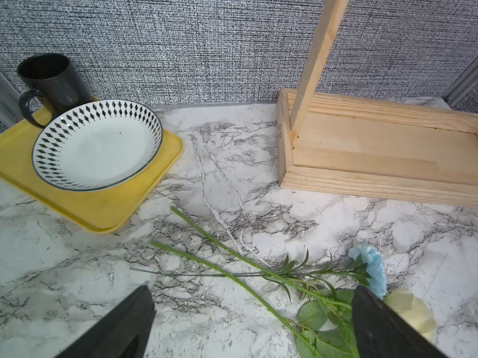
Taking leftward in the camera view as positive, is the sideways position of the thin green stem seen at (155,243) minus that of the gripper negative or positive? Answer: positive
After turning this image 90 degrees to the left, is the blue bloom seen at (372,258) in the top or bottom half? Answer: top
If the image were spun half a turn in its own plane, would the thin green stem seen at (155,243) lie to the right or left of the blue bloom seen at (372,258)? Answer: right
